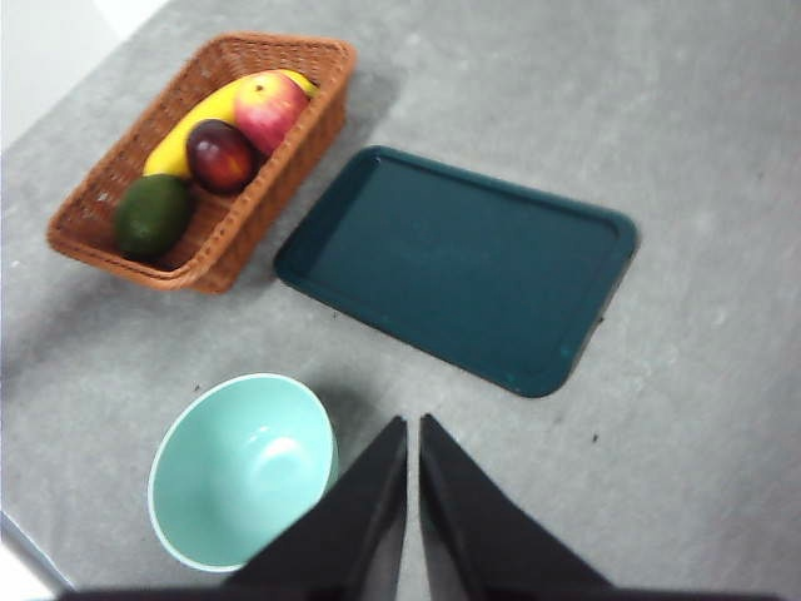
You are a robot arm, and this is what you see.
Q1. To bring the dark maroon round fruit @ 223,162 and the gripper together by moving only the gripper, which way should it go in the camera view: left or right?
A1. left

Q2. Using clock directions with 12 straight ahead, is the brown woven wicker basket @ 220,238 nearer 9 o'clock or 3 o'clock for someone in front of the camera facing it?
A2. 3 o'clock

